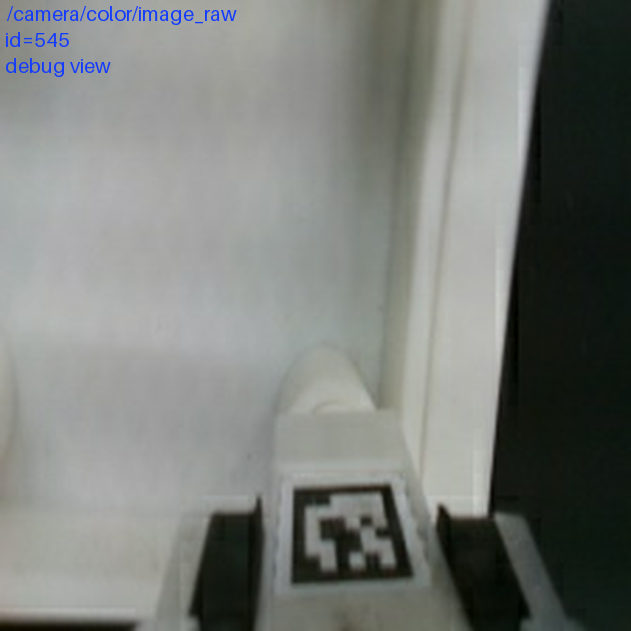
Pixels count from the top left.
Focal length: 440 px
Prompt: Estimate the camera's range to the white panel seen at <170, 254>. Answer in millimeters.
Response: 141

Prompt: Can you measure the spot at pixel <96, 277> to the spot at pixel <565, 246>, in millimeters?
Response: 157

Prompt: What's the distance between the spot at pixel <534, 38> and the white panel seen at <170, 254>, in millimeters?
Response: 112

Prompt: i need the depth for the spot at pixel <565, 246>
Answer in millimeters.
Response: 157

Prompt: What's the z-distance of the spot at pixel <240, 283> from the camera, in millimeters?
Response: 145

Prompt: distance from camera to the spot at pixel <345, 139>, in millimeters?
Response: 144

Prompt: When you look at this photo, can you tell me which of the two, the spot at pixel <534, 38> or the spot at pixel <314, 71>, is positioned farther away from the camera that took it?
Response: spot at pixel <314, 71>

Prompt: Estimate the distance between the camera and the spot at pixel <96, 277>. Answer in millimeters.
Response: 140

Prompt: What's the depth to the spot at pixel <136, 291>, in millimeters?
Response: 141

